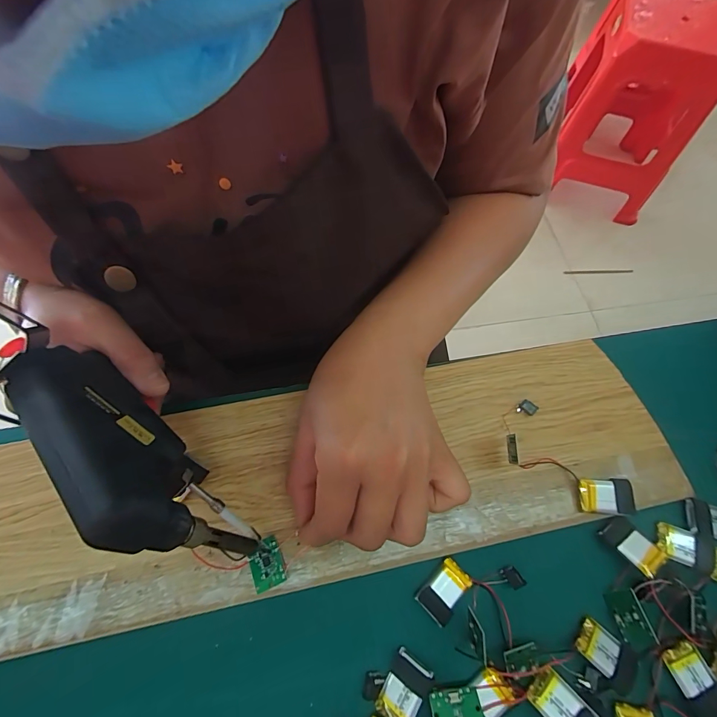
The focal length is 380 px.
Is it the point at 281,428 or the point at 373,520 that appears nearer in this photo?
the point at 373,520

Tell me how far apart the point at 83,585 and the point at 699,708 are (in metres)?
0.350

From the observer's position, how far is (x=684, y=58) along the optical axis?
3.612ft

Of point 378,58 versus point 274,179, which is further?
point 274,179

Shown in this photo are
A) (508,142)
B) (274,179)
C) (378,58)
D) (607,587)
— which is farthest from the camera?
(508,142)

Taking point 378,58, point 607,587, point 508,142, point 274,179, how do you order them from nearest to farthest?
1. point 378,58
2. point 274,179
3. point 607,587
4. point 508,142

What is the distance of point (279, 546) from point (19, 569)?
149mm

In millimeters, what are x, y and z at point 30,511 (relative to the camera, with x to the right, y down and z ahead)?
(-199, 93, 229)

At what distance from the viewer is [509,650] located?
0.209 m

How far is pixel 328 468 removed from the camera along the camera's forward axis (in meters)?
0.184

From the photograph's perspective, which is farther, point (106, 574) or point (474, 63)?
point (106, 574)

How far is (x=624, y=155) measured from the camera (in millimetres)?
1347

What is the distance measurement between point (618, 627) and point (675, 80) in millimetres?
1565

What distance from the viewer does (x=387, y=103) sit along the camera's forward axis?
0.186 m

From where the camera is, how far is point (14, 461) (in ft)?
0.795

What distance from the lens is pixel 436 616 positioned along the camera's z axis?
0.711ft

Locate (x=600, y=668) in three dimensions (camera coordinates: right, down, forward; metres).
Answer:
(0.133, 0.171, 0.207)

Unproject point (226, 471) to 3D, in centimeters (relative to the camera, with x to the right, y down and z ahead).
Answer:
(-8.5, 7.3, 24.3)

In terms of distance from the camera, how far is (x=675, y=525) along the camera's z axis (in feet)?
0.793

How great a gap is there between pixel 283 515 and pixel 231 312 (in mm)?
136

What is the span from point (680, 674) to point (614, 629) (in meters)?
0.037

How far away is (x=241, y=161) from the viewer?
204 mm

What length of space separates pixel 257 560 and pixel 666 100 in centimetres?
165.5
